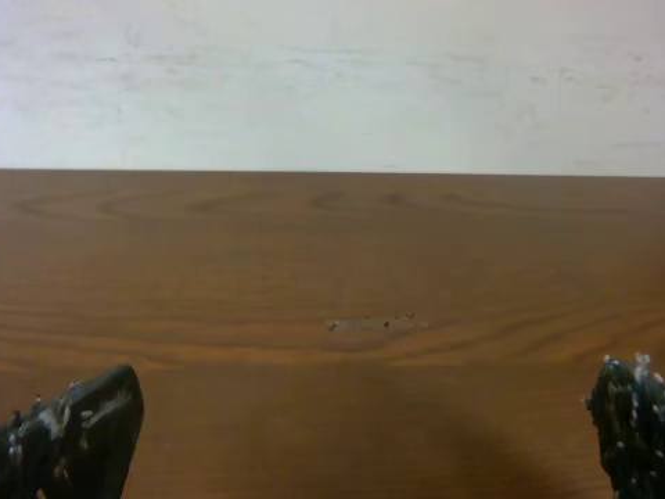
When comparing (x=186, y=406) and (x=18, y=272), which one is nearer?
(x=186, y=406)

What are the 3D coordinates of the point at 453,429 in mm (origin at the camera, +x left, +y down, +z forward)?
(-76, 111, 276)

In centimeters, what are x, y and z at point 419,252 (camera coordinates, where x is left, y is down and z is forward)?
(-8.6, 0.3, 44.3)

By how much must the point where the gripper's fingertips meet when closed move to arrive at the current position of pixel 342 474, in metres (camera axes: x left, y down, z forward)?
(-0.001, 0.092, 0.158)

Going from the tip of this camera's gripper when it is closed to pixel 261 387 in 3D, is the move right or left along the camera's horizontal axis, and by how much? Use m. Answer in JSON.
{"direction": "left", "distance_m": 0.053}

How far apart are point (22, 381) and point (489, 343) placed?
328mm

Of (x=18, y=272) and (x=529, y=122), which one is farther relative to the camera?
(x=529, y=122)

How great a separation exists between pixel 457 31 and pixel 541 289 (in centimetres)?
32.5

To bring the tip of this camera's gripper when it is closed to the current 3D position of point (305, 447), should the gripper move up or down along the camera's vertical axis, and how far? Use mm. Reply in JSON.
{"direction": "down", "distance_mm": 82}

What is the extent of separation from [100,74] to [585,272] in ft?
1.915

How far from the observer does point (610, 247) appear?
45.8cm

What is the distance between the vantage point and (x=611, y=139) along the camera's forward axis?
0.595 meters

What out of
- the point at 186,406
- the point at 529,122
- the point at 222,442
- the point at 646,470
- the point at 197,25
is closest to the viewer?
the point at 646,470

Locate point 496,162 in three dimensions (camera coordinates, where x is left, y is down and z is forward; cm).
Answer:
(-22.8, -12.0, 61.0)

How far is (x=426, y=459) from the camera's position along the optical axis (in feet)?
0.849

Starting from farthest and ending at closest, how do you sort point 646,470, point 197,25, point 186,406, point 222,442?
point 197,25 > point 186,406 > point 222,442 > point 646,470

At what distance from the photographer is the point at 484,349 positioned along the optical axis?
0.333 metres

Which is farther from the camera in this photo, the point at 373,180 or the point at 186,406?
the point at 373,180

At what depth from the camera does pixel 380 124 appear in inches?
22.84

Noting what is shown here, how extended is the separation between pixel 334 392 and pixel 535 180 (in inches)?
17.62

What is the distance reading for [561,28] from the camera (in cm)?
52.5

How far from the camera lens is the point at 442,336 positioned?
346 mm

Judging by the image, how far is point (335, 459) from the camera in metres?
0.260

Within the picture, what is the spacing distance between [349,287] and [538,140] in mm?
377

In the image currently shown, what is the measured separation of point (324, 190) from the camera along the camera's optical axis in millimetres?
560

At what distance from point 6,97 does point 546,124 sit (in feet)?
2.235

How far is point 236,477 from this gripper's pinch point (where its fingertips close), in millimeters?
191
